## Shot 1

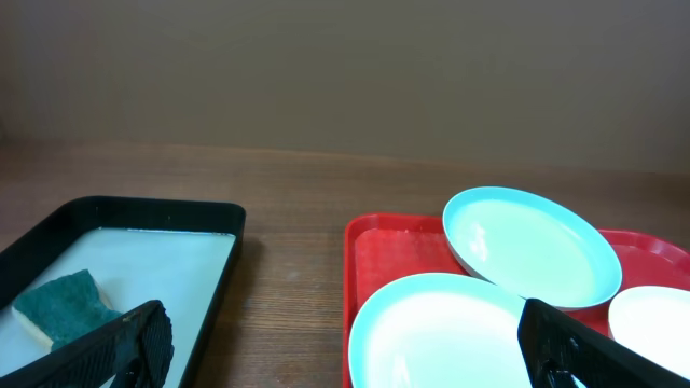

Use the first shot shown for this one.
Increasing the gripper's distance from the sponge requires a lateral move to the right.
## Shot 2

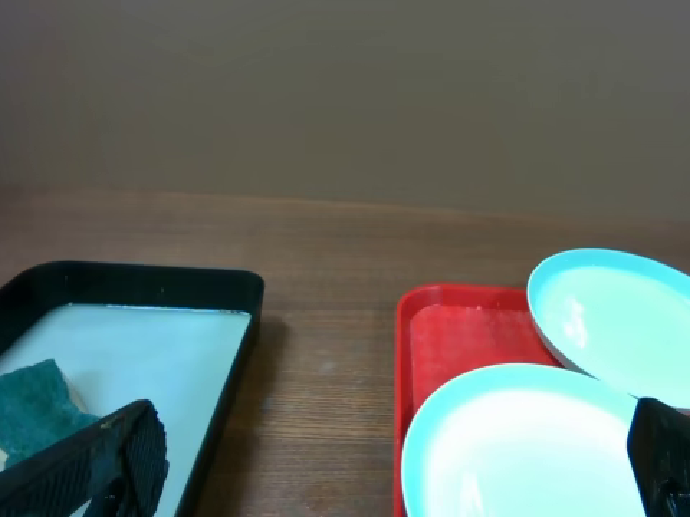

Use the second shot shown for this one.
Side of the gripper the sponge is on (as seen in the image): left
